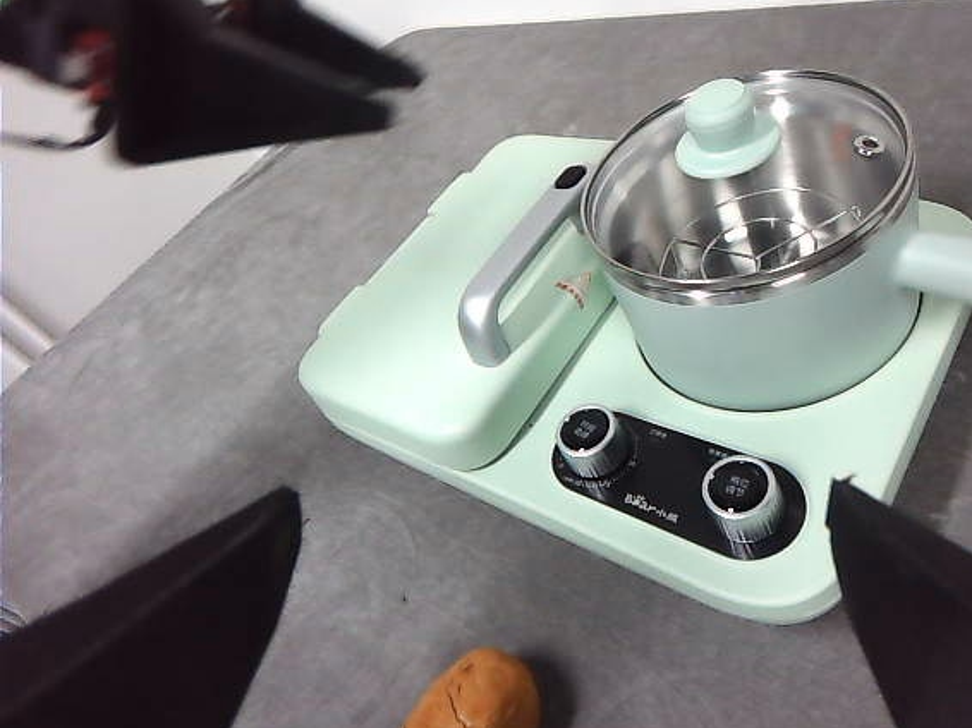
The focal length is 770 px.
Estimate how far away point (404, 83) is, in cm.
35.6
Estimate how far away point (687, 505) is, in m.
0.363
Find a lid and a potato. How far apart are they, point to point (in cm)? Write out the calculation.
Lid: at (758, 181), depth ~ 35.6 cm
Potato: at (486, 696), depth ~ 35.0 cm
Offset in the image plane ~ 26.5 cm
Depth offset = 35.6 - 35.0 = 0.6 cm
Distance = sqrt(offset in the image plane**2 + depth offset**2) = sqrt(26.5**2 + 0.6**2) = 26.5 cm
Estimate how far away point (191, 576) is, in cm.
9.2
